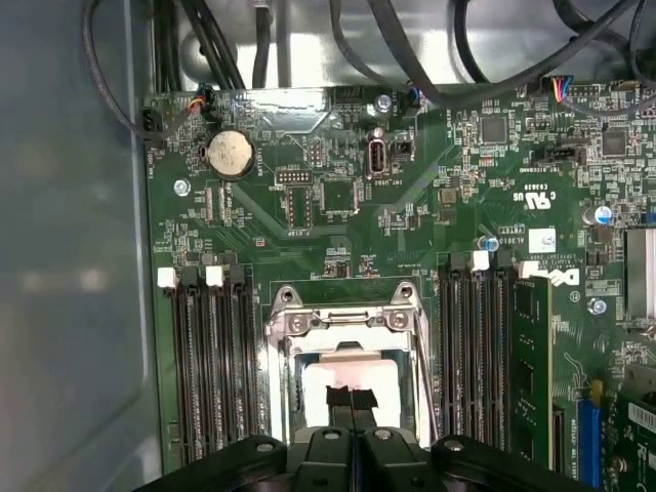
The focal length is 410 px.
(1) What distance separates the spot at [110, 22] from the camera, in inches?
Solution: 6.4 in.
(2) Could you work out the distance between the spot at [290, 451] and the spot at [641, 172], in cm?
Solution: I get 20.4 cm.
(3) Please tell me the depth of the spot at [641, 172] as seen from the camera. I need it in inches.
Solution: Maybe 7.6 in.
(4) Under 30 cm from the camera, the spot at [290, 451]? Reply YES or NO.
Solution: YES
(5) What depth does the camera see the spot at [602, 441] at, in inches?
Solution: Maybe 7.3 in.
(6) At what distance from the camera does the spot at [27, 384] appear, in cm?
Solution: Close to 11.1 cm.
